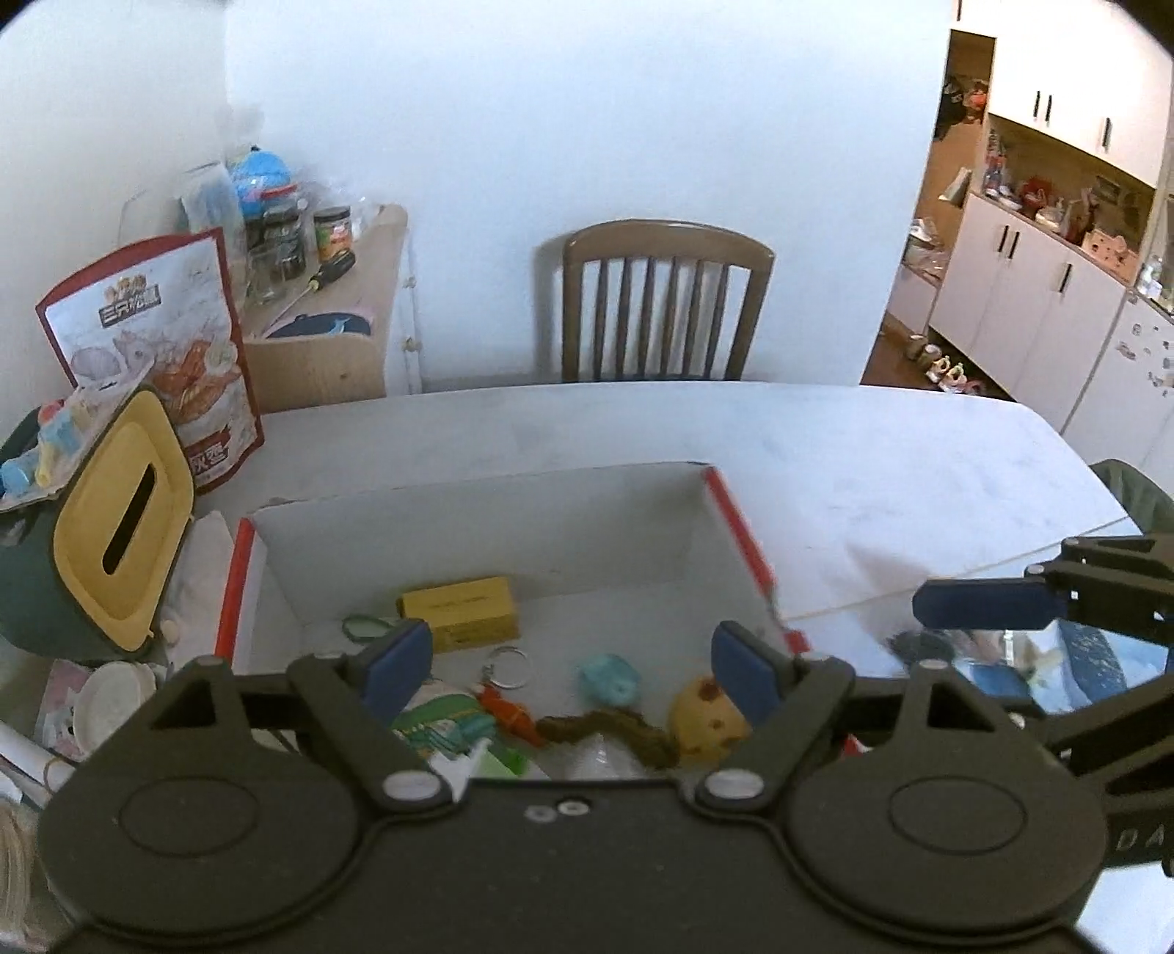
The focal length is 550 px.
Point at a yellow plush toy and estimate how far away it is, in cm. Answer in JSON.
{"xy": [706, 726], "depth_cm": 24.7}
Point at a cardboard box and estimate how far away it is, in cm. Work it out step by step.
Position in the image: (470, 614)
Edges: (453, 584), (464, 648)
Apparent size = √((464 − 453)² + (648 − 584)²) = 65 px
Real size ≈ 4.1 cm
Distance = focal length × real size / apparent size = 550 × 4.1 / 65 = 34.7 cm
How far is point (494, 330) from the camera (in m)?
1.164
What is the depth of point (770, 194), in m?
1.048
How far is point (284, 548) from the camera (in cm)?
28.7
